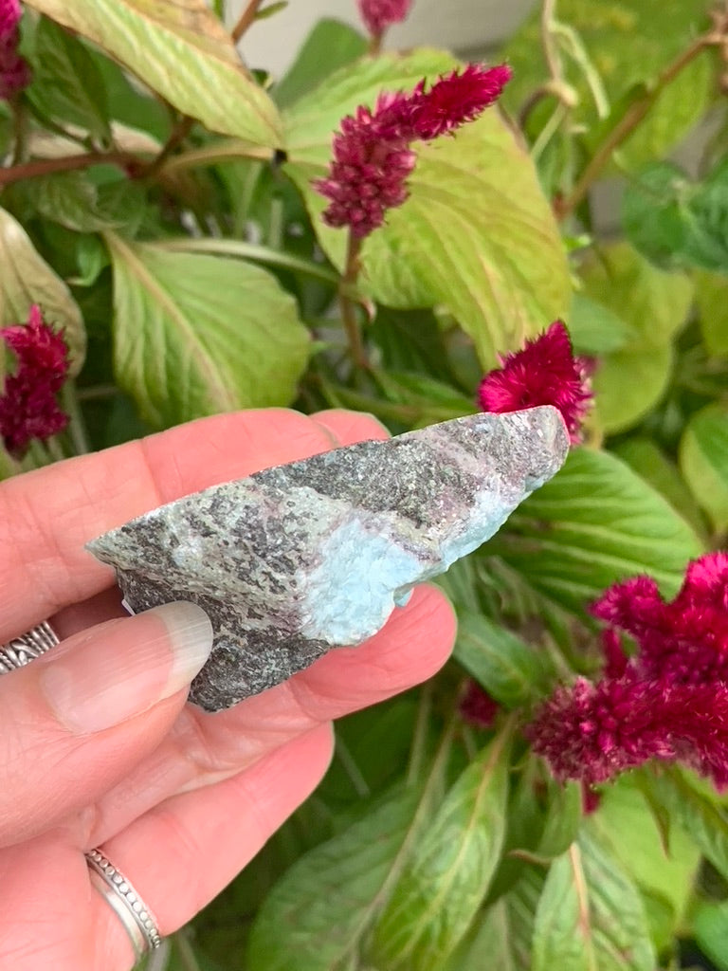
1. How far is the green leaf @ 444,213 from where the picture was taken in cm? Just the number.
21.8
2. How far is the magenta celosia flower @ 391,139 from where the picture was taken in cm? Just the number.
18.5
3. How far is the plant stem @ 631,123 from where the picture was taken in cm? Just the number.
26.3
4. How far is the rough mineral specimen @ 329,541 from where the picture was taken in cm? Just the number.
16.2
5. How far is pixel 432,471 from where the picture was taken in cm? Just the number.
16.3
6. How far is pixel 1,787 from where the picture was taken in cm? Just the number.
17.5
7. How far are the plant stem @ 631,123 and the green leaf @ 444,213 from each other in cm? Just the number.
7.2
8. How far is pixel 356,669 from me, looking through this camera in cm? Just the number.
21.7
